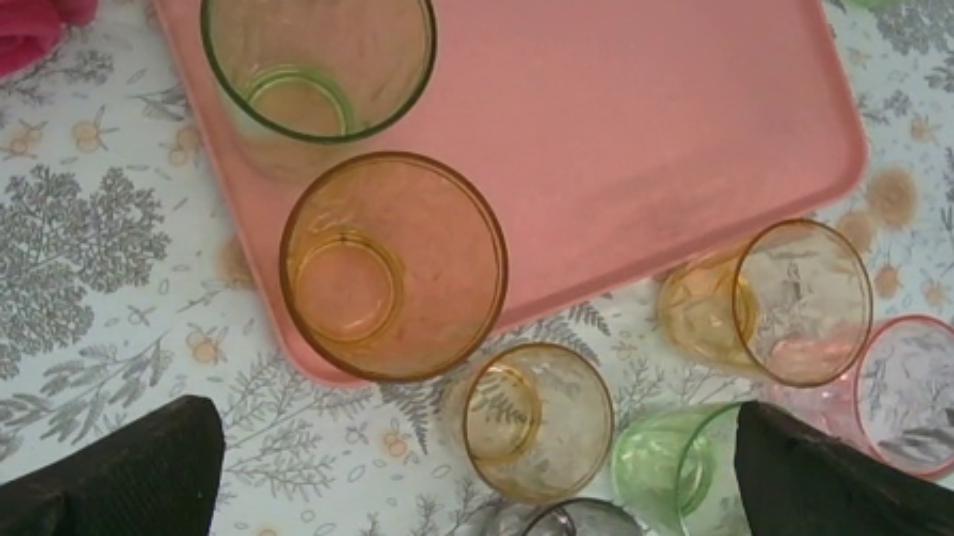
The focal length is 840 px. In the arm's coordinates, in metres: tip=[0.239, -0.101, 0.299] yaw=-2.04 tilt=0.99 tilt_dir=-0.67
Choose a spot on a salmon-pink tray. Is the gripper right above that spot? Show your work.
Salmon-pink tray: pixel (639, 95)
Where the gripper would land: (318, 398)
Offset right in the image: about 0.181 m
Offset up in the image: about 0.176 m
Image right, in the arm's axes = (cos(yaw), sin(yaw)) = (cos(-2.04), sin(-2.04)) = (-0.452, -0.892)
Image up, in the arm's axes = (-sin(yaw), cos(yaw)) = (0.892, -0.452)
Move = offset right * image right + offset up * image up = 0.181 * (-0.452, -0.892) + 0.176 * (0.892, -0.452) = (0.075, -0.241) m
Target = tip + move = (0.239, -0.101) + (0.075, -0.241) = (0.314, -0.342) m
Length of the move = sqrt(0.075^2 + (-0.241)^2) = 0.252 m
Lined up (within 0.02 m)? 0.252 >= 0.02, so no
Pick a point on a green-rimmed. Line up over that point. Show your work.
Green-rimmed: pixel (673, 460)
Where the gripper would land: (318, 398)
Offset right in the image: about 0.155 m
Offset up in the image: about -0.028 m
Image right, in the arm's axes = (cos(yaw), sin(yaw)) = (cos(-2.04), sin(-2.04)) = (-0.452, -0.892)
Image up, in the arm's axes = (-sin(yaw), cos(yaw)) = (0.892, -0.452)
Move = offset right * image right + offset up * image up = 0.155 * (-0.452, -0.892) + (-0.028) * (0.892, -0.452) = (-0.095, -0.126) m
Target = tip + move = (0.239, -0.101) + (-0.095, -0.126) = (0.144, -0.227) m
Length of the move = sqrt((-0.095)^2 + (-0.126)^2) = 0.158 m
Lined up before moving (within 0.02 m)? 0.158 >= 0.02, so no
